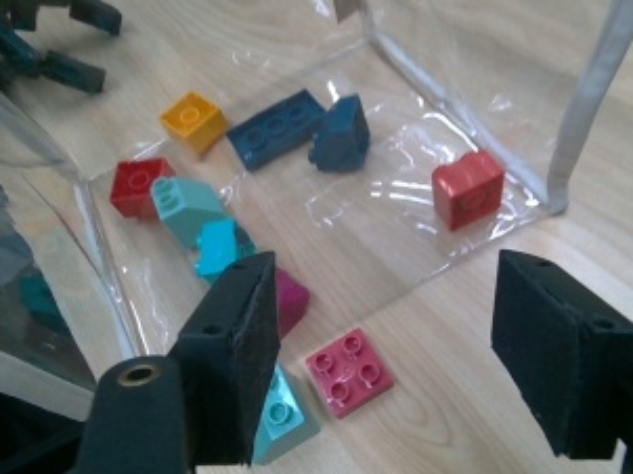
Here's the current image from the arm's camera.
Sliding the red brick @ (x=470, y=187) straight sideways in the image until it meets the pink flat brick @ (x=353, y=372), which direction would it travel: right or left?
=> left
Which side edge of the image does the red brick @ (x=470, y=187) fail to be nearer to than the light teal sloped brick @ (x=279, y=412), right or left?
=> left
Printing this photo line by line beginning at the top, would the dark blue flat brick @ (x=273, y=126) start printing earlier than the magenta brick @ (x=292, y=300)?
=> yes
